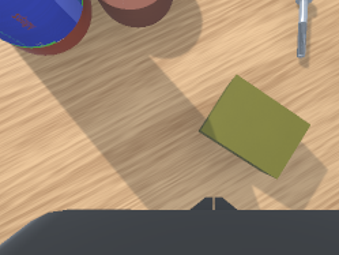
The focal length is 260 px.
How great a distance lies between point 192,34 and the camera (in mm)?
185

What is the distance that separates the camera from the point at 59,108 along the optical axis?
0.190 metres

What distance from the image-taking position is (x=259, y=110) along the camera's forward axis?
14.5 centimetres

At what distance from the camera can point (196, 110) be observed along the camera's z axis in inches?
7.20

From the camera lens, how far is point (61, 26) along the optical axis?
16.5 centimetres

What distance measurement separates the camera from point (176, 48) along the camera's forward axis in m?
0.185

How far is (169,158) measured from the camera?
183 mm

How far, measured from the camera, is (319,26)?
0.178 metres
